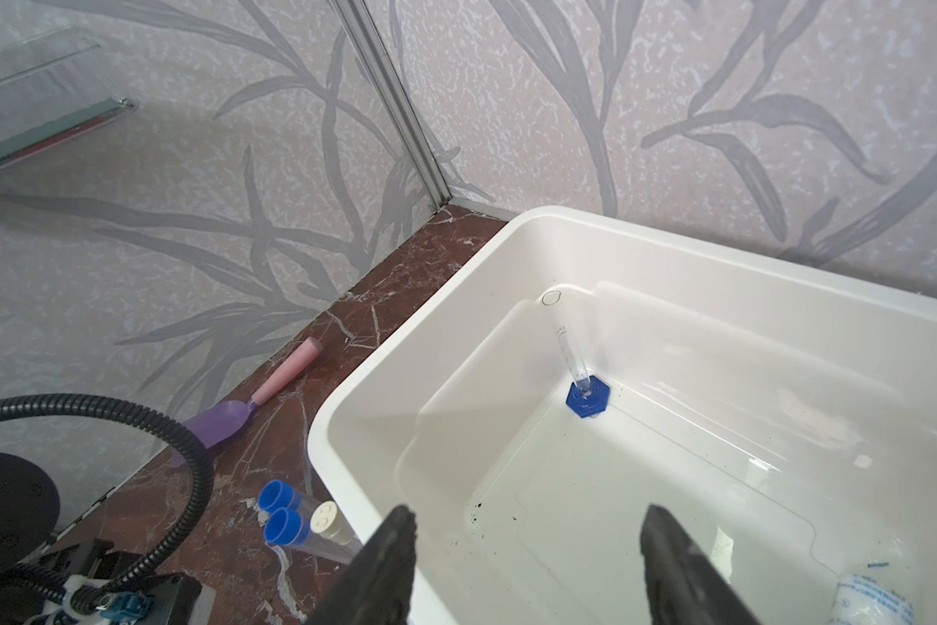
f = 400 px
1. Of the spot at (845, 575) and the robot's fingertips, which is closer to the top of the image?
The robot's fingertips.
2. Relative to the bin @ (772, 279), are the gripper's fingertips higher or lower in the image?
Lower.
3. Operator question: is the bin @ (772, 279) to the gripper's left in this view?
No.
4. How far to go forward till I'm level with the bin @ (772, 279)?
Approx. 13.9 centimeters.
